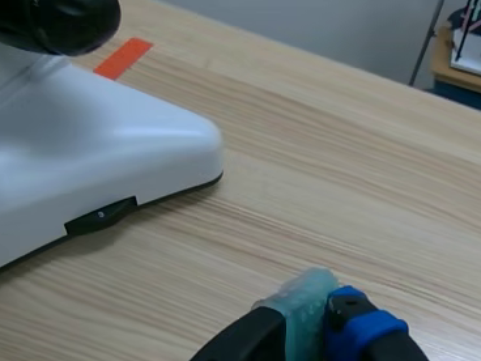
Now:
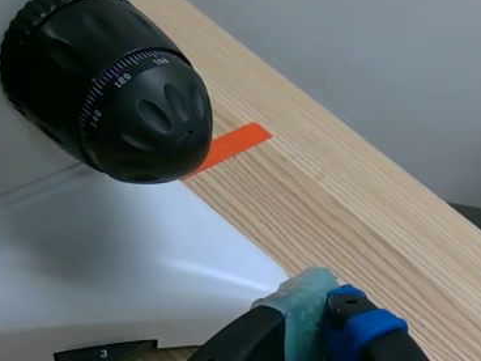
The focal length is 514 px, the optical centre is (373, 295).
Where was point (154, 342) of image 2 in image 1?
[134, 198]
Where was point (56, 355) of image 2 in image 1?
[66, 225]
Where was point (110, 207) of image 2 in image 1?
[58, 102]
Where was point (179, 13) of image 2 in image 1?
out of view
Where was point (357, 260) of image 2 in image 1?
[263, 115]
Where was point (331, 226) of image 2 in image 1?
[232, 97]
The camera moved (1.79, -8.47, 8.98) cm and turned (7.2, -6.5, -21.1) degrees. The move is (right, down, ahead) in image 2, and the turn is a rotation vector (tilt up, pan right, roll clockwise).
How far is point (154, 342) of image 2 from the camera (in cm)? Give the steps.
In image 1: (134, 198)
Lens distortion: small
Without the rotation = (134, 198) rotated by (-7.2, 6.5, 21.1) degrees = (241, 201)
Shift in y = 201 - 342 = -141 px
Pixels from centre = 201 - 295 = -94 px
Depth = (focal length × move down - pixels from centre × move ahead) / shift = (514 × (-8.47) - (-94) × 8.98) / (-141) = (-4353.58 - (-844.12)) / (-141) = -3509.46 / (-141) = 24.9 cm
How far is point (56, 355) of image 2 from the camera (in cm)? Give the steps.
In image 1: (66, 225)
Lens distortion: small
Without the rotation = (66, 225) rotated by (-7.2, 6.5, 21.1) degrees = (175, 203)
Shift in y = 203 - 355 = -152 px
Pixels from centre = 203 - 295 = -92 px
Depth = (focal length × move down - pixels from centre × move ahead) / shift = (514 × (-8.47) - (-92) × 8.98) / (-152) = (-4353.58 - (-826.16)) / (-152) = -3527.42 / (-152) = 23.2 cm
